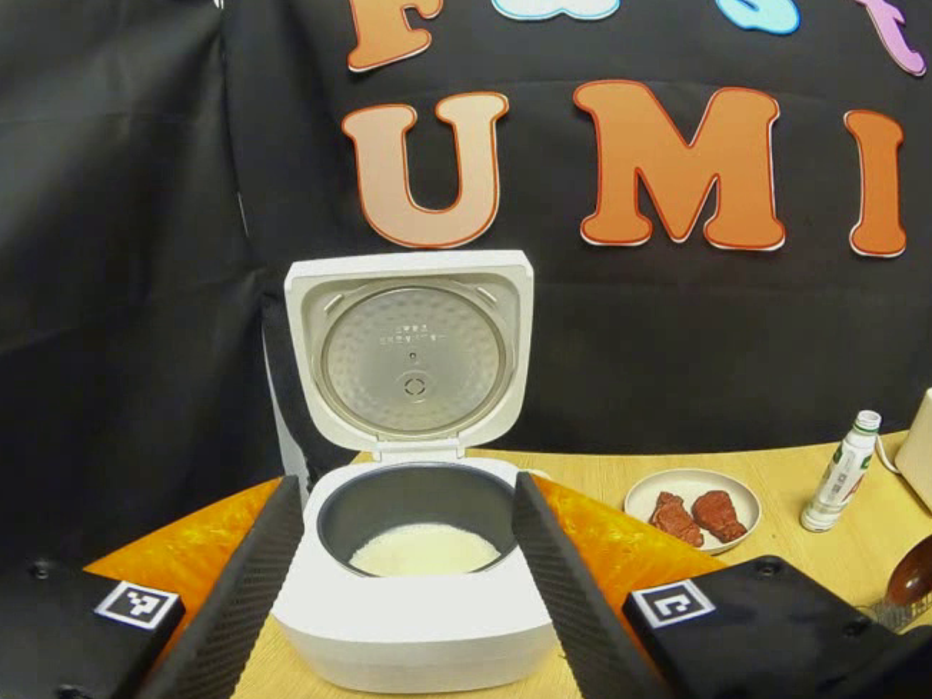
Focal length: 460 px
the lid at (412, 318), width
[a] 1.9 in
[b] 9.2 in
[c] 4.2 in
b
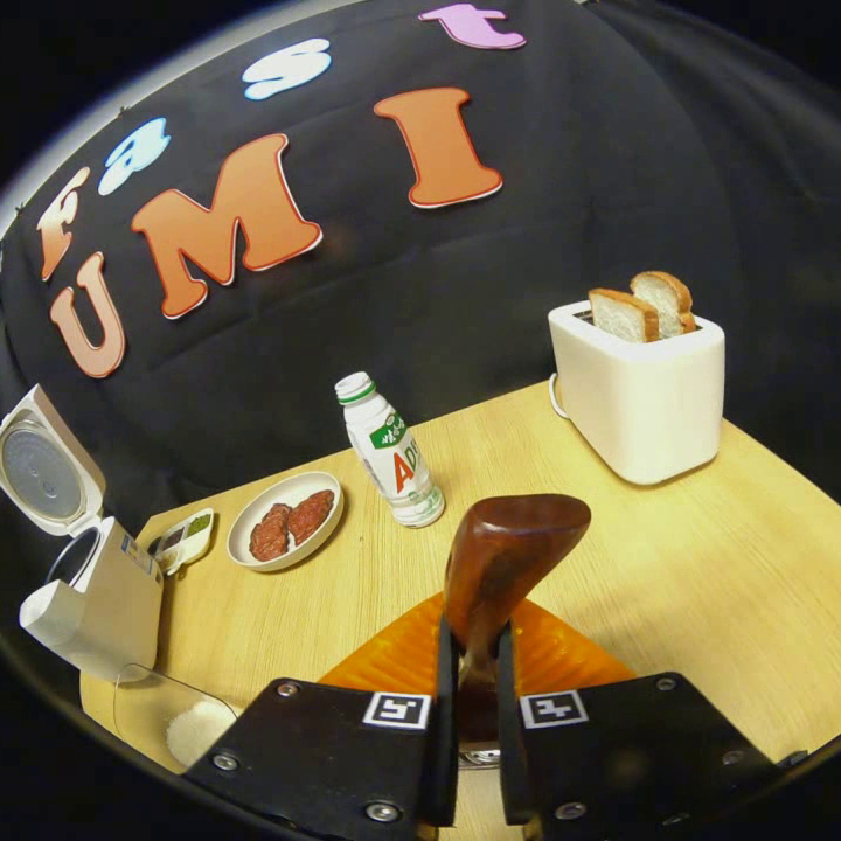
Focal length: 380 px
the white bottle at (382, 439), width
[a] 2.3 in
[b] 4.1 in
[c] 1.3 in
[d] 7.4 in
a
